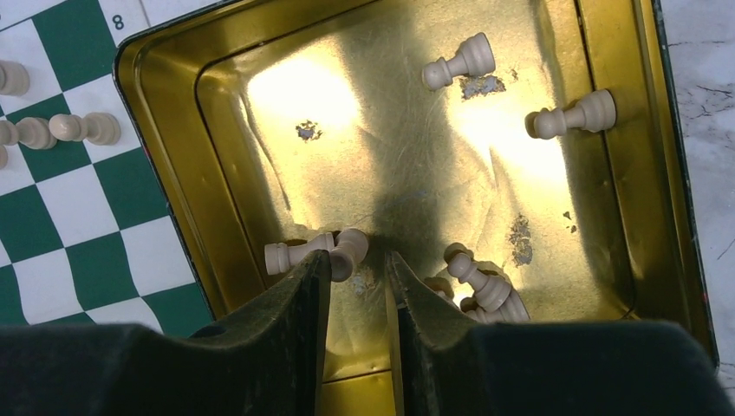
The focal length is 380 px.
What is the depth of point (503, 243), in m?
0.17
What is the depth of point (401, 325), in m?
0.08
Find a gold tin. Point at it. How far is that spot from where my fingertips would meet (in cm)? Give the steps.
Where the fingertips would meet: at (356, 258), depth ≈ 14.9 cm
Gold tin: at (419, 166), depth ≈ 17.2 cm
Ahead = object depth − fingertip depth = 17.2 − 14.9 = 2.3 cm
Right of the fingertips ≈ 2.8 cm
Down from the fingertips ≈ -3.9 cm
Total distance = √(ahead² + right² + down²) = √(2.3² + 2.8² + (-3.9)²) = 5.3 cm
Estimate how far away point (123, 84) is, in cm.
12.8
